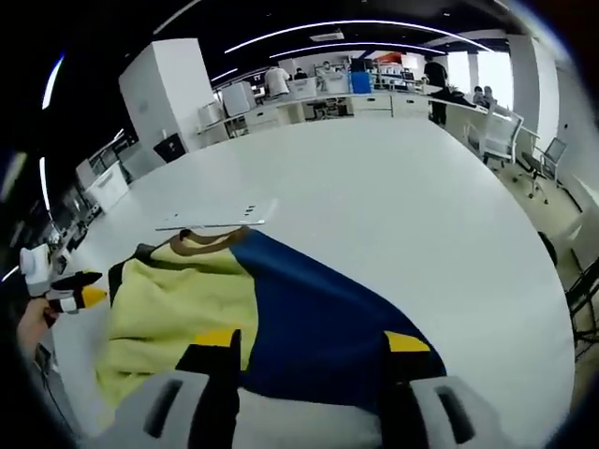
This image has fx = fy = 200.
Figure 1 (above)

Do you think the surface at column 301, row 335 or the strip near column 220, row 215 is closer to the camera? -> The surface at column 301, row 335
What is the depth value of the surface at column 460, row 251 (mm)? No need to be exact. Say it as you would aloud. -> One hundred seventy-nine millimetres
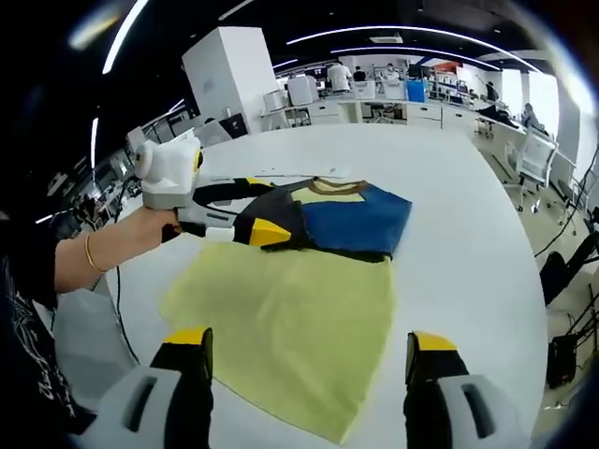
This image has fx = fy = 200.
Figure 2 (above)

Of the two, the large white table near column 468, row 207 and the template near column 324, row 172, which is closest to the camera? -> The large white table
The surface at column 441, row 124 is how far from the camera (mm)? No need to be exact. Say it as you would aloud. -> One thousand four hundred sixty-four millimetres
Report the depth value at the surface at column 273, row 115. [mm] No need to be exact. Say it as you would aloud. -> Two thousand five hundred thirty-three millimetres
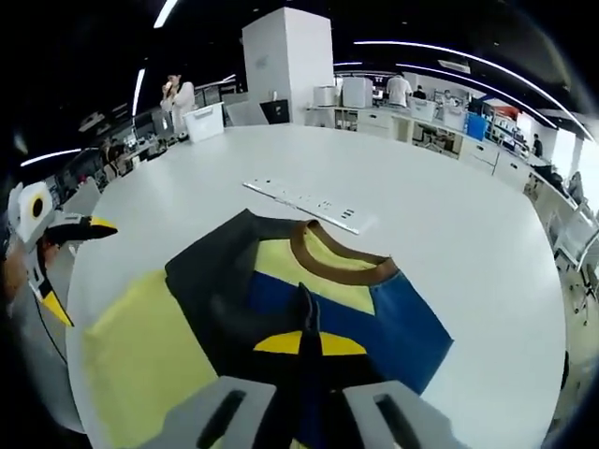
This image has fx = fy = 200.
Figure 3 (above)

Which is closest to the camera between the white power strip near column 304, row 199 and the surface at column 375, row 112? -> The white power strip near column 304, row 199
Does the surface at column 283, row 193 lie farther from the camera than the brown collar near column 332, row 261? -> Yes
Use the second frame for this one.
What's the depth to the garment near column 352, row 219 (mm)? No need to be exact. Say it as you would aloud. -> Three hundred twenty-nine millimetres
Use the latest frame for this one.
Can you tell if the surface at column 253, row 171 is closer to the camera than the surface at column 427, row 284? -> No
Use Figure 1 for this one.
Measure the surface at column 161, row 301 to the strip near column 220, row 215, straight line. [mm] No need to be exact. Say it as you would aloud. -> One hundred eighty-four millimetres
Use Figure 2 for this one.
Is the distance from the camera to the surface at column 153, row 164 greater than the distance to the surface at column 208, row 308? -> No
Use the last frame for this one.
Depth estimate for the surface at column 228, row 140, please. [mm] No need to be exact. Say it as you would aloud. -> Eight hundred fifty-six millimetres
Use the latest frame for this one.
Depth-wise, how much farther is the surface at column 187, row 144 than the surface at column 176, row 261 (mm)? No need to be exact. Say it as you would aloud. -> Eight hundred sixty-six millimetres
